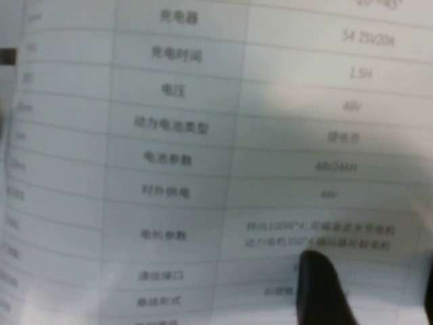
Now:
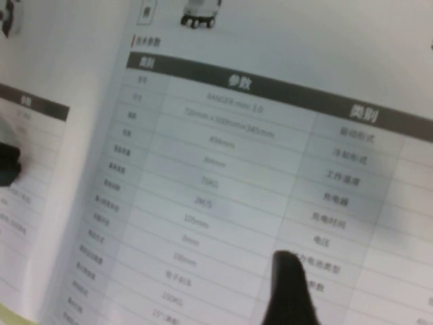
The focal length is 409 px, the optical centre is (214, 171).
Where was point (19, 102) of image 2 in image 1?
out of view
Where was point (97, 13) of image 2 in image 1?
out of view
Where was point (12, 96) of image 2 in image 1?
out of view
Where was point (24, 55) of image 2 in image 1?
out of view
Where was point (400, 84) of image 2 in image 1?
out of view
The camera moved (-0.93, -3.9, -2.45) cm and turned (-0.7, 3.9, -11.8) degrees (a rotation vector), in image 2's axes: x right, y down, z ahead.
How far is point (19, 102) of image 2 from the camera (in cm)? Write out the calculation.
In image 1: out of view, so can't triangulate
Estimated depth ≈ 21.0 cm
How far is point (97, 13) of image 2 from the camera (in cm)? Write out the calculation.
In image 1: out of view, so can't triangulate
Estimated depth ≈ 19.2 cm
